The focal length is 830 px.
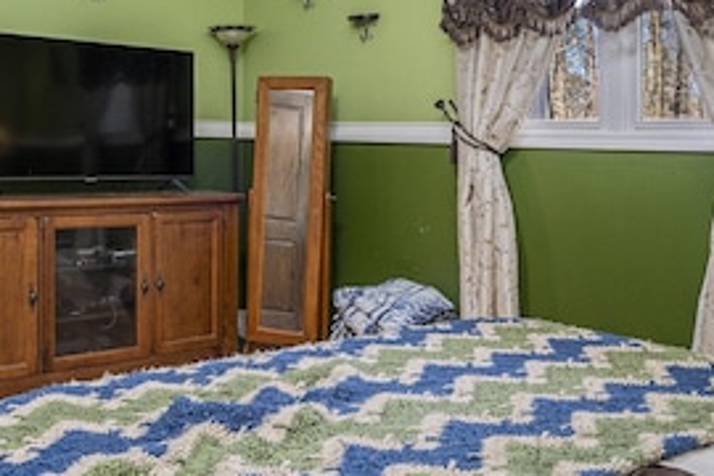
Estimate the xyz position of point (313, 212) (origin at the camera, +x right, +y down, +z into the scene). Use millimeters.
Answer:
(-218, -131, 3966)

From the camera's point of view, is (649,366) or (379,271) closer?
(649,366)

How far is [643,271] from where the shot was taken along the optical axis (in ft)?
9.95

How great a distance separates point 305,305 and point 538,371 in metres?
2.25

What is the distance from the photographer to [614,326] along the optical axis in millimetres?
3133

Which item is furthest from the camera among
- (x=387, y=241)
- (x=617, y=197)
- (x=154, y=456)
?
(x=387, y=241)

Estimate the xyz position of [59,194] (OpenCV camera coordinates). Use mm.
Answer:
(-1364, -204, 3687)

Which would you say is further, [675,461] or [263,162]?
[263,162]

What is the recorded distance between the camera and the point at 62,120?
362 cm

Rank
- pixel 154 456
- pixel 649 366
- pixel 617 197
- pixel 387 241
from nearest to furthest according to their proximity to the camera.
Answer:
pixel 154 456
pixel 649 366
pixel 617 197
pixel 387 241

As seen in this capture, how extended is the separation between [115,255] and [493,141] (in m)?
1.69

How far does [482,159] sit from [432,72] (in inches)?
20.2

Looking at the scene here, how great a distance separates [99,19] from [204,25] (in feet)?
2.10

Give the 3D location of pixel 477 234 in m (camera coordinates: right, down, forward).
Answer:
(0.48, -0.03, 3.42)

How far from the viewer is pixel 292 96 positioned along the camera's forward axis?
160 inches

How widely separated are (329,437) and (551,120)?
2.20m

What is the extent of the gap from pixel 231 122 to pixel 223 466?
3.53 metres

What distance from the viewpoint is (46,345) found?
11.1 ft

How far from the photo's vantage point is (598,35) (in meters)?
3.12

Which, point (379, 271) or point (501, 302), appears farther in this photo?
point (379, 271)

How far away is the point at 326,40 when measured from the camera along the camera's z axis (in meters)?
4.14

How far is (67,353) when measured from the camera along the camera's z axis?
3.49 meters

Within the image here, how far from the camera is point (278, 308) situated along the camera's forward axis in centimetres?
412
